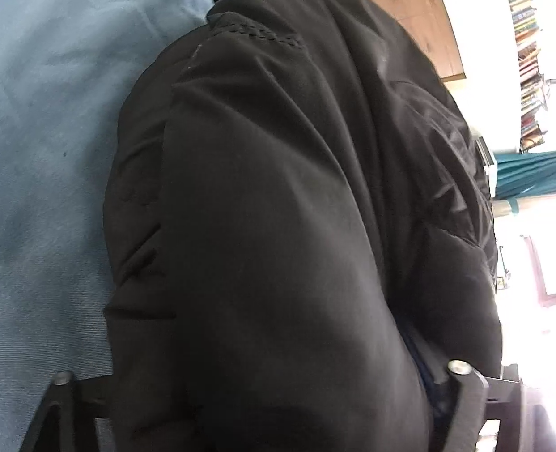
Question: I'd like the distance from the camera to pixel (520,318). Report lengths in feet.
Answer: 4.4

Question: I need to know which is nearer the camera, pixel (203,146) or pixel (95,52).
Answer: pixel (203,146)

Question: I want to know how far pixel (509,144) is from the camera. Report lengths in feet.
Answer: 5.0

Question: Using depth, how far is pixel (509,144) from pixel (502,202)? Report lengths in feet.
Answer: 1.6

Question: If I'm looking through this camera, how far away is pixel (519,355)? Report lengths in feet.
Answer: 3.9

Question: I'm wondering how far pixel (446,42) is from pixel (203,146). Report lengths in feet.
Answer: 5.6

